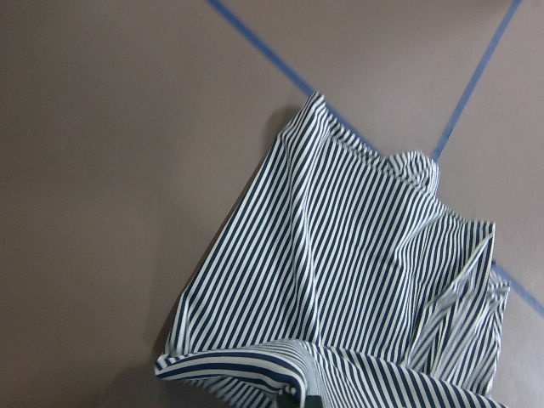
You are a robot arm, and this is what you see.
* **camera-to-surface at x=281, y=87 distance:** 0.368 m
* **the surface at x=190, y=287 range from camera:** 0.316 m
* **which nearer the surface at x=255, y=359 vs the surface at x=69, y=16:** The surface at x=255, y=359
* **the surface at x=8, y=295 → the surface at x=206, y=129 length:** 0.190 m
